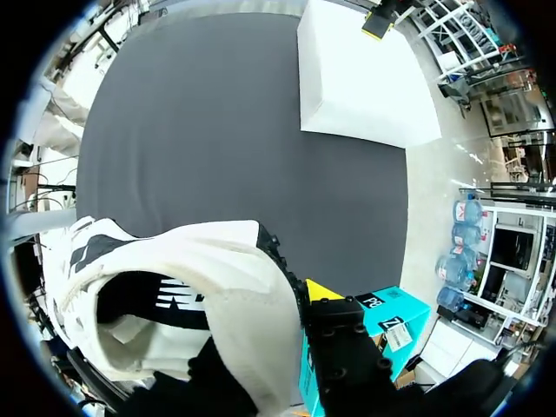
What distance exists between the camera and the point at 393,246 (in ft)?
1.435

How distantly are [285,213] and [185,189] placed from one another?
0.213 m

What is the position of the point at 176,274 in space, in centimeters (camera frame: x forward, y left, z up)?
(6.2, 4.7, -2.5)

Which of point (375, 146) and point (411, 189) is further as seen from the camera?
point (411, 189)

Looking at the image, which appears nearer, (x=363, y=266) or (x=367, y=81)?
(x=367, y=81)

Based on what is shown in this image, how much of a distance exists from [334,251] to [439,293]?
2477 millimetres

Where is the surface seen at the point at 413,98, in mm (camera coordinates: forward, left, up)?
(263, -260, 244)

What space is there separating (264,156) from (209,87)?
0.223 metres

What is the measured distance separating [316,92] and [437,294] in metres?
2.677

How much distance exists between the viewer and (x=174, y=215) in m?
0.322

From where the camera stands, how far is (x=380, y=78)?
0.796 ft

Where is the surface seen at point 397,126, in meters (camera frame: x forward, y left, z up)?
(0.274, -0.201, 0.165)

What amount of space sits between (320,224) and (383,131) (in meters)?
0.244

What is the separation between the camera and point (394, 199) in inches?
16.78

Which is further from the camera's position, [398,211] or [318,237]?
[398,211]

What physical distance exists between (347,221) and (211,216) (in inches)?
11.57

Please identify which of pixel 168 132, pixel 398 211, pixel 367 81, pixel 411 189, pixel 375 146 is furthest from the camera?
pixel 411 189

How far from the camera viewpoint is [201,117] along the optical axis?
317 mm

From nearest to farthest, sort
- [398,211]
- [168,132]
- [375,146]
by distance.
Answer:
[168,132] < [375,146] < [398,211]

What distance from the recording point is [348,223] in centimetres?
40.2

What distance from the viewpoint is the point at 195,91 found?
307 mm

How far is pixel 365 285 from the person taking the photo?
42.8 cm

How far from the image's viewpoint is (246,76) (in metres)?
0.327
